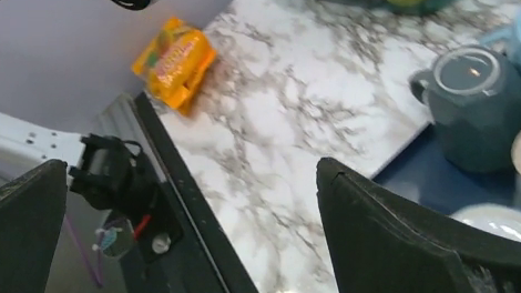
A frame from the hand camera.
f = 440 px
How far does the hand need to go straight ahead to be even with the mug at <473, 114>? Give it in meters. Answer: Looking down the gripper's axis, the fingertips are behind the mug at <473, 114> by 0.144 meters.
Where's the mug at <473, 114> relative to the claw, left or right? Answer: To bring the tool in line with the mug at <473, 114>, nudge it right.
